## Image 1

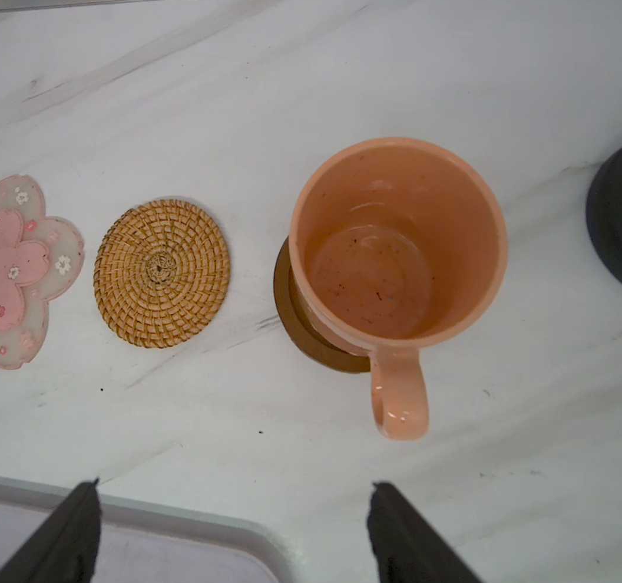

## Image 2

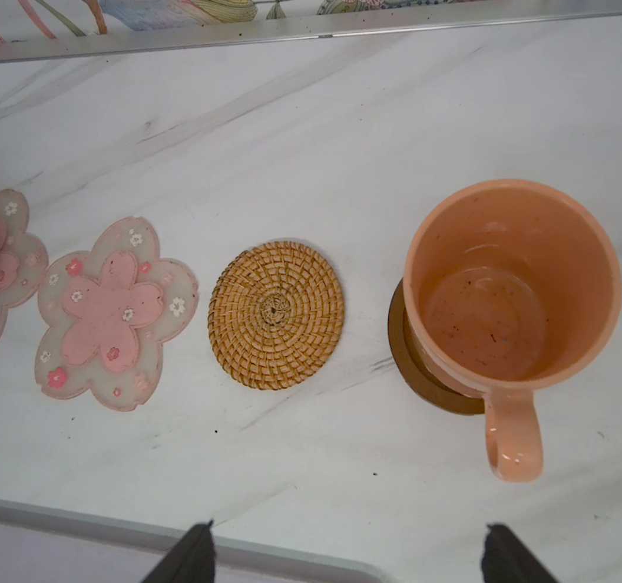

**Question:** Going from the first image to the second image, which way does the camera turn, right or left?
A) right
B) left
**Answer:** B

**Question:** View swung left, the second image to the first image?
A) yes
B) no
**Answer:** B

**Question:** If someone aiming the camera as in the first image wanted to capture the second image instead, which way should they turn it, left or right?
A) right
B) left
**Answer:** B

